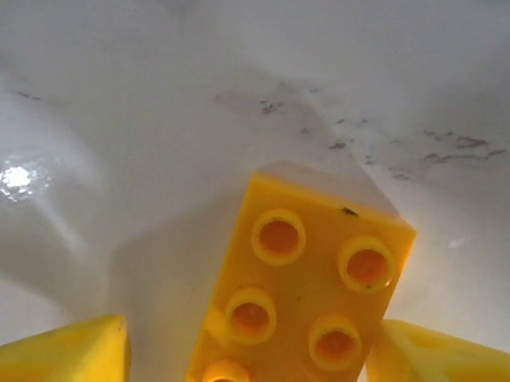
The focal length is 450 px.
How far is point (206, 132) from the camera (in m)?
0.089
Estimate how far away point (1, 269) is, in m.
0.096
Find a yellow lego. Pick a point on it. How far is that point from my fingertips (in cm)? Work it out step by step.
Where the fingertips would meet: pixel (249, 342), depth ≈ 9.3 cm
Yellow lego: pixel (299, 325), depth ≈ 8.4 cm
Ahead = object depth − fingertip depth = 8.4 − 9.3 = -0.9 cm
Right of the fingertips ≈ 0.9 cm
Down from the fingertips ≈ -0.7 cm
Distance = √(ahead² + right² + down²) = √((-0.9)² + 0.9² + (-0.7)²) = 1.5 cm
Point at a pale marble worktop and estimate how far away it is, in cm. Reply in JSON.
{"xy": [362, 26], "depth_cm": 8.3}
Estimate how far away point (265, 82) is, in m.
0.086
